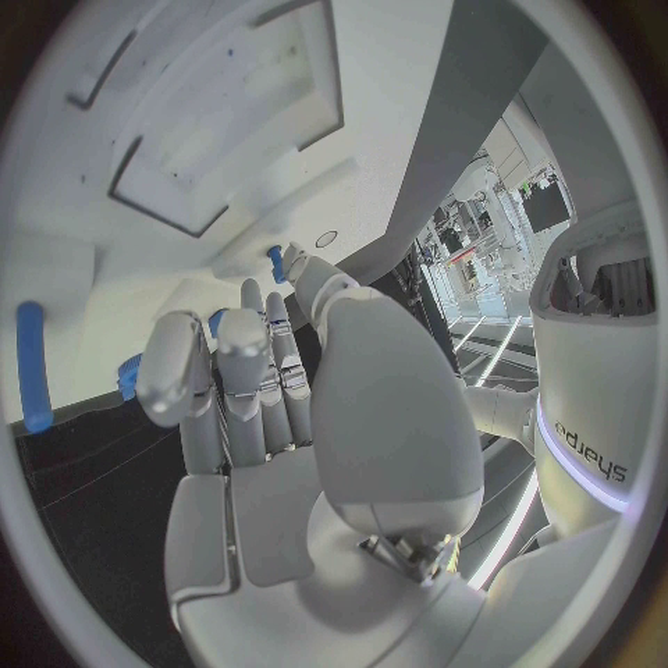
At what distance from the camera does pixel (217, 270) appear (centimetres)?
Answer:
roughly 11.4 cm
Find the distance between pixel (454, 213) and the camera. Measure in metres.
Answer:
roughly 2.529 m
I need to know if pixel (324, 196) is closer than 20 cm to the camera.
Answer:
yes
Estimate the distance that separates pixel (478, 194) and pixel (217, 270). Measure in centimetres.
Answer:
roughly 268.8 cm
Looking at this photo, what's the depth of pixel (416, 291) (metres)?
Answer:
roughly 0.656 m
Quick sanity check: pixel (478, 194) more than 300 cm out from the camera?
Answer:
no
